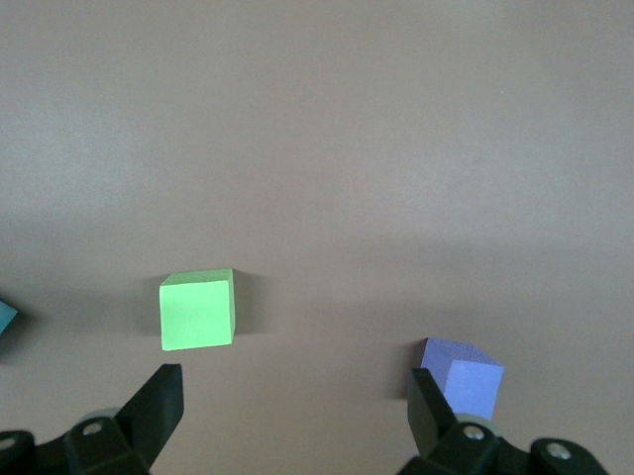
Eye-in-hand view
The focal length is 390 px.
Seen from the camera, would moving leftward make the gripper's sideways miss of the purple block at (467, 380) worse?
yes
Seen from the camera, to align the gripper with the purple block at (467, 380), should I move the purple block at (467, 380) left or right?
left
